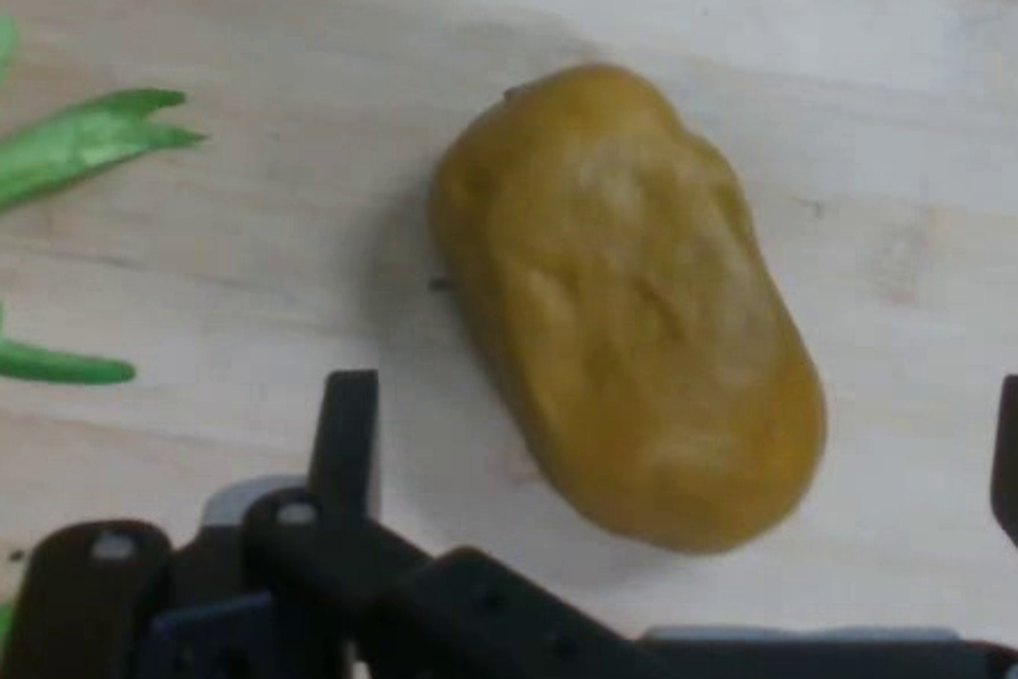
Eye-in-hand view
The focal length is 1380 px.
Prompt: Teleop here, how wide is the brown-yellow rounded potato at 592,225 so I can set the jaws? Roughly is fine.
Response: 5cm

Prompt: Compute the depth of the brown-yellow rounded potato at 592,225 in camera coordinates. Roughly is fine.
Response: 25cm

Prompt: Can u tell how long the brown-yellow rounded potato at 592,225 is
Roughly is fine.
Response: 9cm

